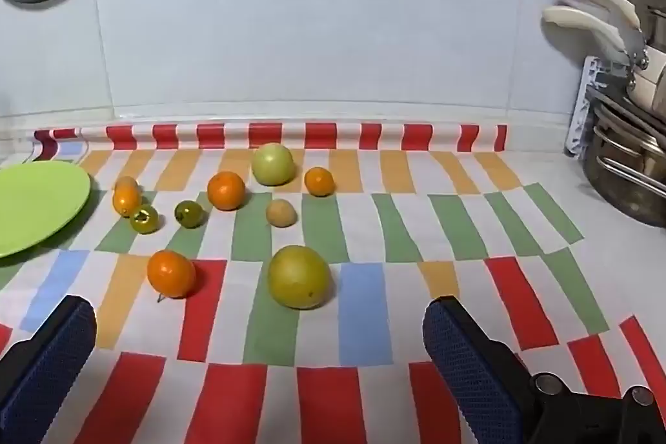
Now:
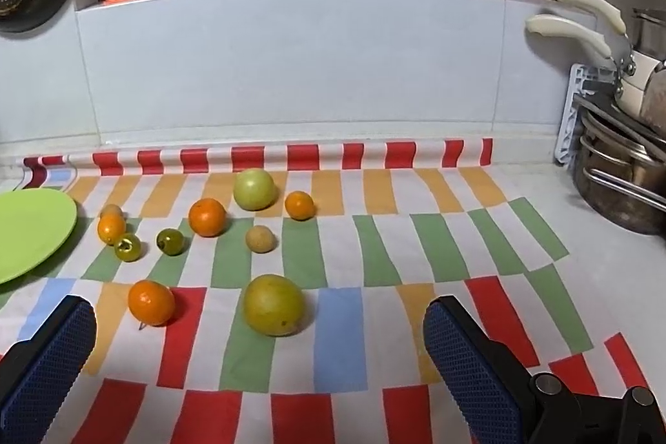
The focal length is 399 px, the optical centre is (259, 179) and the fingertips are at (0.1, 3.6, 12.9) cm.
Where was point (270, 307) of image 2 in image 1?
[297, 278]
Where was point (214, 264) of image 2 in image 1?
[234, 237]
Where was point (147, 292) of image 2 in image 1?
[168, 262]
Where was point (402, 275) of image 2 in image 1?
[423, 253]
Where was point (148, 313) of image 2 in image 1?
[169, 284]
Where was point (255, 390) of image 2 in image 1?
[280, 363]
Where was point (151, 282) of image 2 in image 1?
[171, 253]
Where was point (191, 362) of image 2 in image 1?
[213, 335]
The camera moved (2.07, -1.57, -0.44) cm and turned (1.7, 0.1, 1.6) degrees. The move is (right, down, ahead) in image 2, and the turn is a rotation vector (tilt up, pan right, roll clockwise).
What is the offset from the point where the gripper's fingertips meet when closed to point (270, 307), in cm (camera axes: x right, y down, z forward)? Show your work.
Same point in image 1: (297, 278)
Lens distortion: small
With the camera's turn undone = (297, 278) rotated by (-1.7, -0.1, -1.6) degrees = (300, 290)
Shift in x = 300 - 270 = 30 px
Pixels from centre = 300 - 259 = 41 px
Depth = (focal length * move right - pixels from centre * move ahead) / shift = (399 * 2.07 - 41 * (-0.44)) / 30 = (825.93 - (-18.04)) / 30 = 843.97 / 30 = 28.1 cm
Right of the camera ~ 0.7 cm
Down from the camera ~ 9.4 cm
From the fingertips = (right, down, depth) - fingertips = (0.7, 9.4, 28.1) - (0.1, 3.6, 12.9) = (0.6, 5.8, 15.2) cm
Is that point where the fingertips would close? no
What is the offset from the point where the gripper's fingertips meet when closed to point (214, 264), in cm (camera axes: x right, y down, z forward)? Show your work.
Same point in image 1: (234, 237)
Lens distortion: small
With the camera's turn undone = (234, 237) rotated by (-1.7, -0.1, -1.6) degrees = (235, 250)
Shift in x = 235 - 214 = 21 px
Pixels from centre = 235 - 259 = -24 px
Depth = (focal length * move right - pixels from centre * move ahead) / shift = (399 * 2.07 - (-24) * (-0.44)) / 21 = (825.93 - 10.56) / 21 = 815.37 / 21 = 38.8 cm
Right of the camera ~ -4.5 cm
Down from the camera ~ 8.5 cm
From the fingertips = (right, down, depth) - fingertips = (-4.5, 8.5, 38.8) - (0.1, 3.6, 12.9) = (-4.6, 4.9, 25.9) cm
Is that point where the fingertips would close? no
